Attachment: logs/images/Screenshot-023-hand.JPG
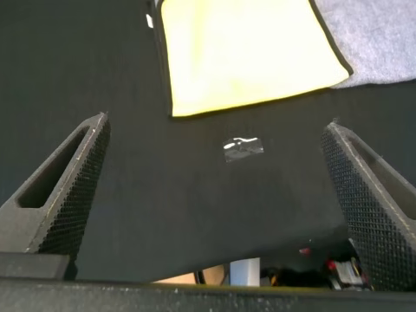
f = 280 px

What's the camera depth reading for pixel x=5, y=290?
4.8 centimeters.
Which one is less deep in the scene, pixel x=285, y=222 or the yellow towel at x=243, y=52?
Pixel x=285, y=222.
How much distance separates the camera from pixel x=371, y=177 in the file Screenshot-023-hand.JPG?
9.2 centimeters.
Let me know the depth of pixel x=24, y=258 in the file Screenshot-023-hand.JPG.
5.9 centimeters.
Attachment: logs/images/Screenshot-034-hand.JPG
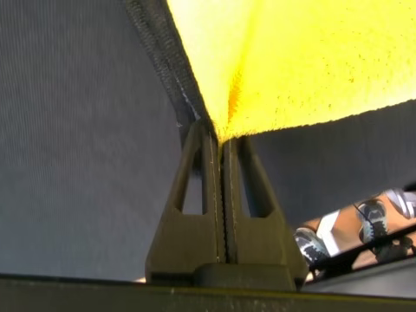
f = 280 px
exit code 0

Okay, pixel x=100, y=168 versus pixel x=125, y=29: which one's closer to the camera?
Pixel x=125, y=29.
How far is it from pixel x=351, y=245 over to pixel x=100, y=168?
25.2 centimeters.
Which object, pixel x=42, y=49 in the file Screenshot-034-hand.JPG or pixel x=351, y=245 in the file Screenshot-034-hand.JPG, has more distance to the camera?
Pixel x=351, y=245 in the file Screenshot-034-hand.JPG.
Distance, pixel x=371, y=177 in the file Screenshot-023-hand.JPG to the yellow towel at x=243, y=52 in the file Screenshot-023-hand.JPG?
44.5 centimeters.
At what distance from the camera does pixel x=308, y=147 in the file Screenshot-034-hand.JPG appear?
21.8 centimeters.
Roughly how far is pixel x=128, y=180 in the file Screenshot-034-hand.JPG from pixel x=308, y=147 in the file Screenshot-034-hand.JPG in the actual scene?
14.6 centimeters.
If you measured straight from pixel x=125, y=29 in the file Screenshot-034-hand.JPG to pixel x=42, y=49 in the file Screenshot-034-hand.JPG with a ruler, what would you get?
5.5 centimeters.
